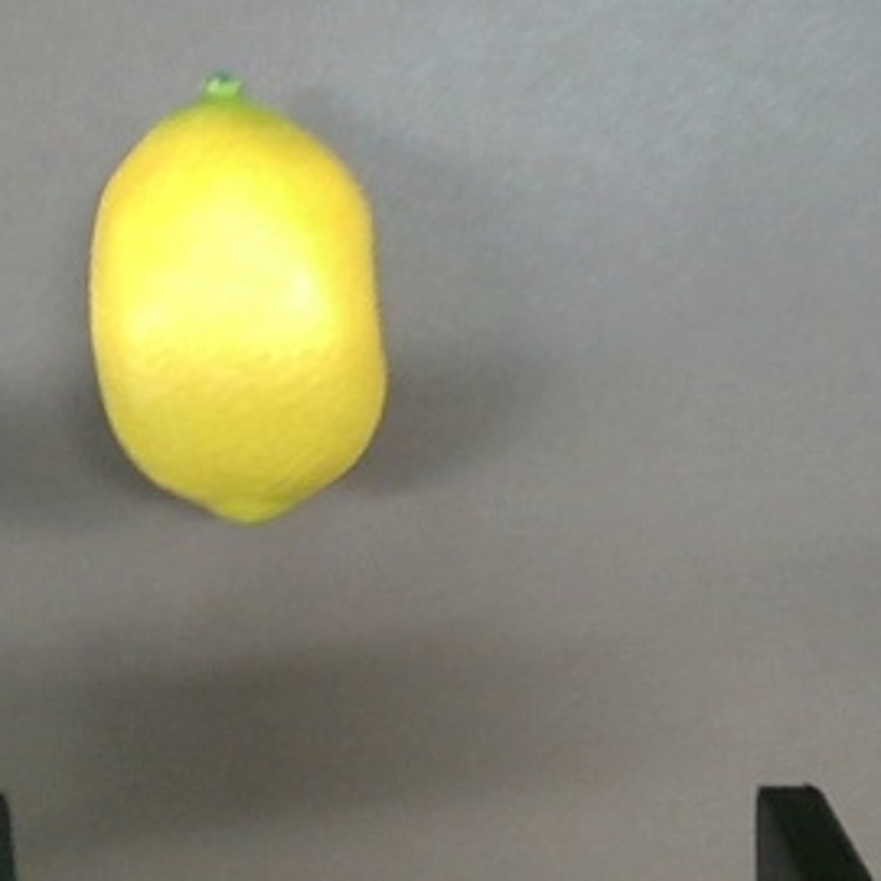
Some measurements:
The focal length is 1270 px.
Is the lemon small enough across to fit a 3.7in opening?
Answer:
yes
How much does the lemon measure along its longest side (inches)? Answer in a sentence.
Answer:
Measured along its longest side, the lemon is about 4in.
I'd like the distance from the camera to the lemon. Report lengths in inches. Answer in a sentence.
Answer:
The camera's distance to the lemon comes out to 9in.
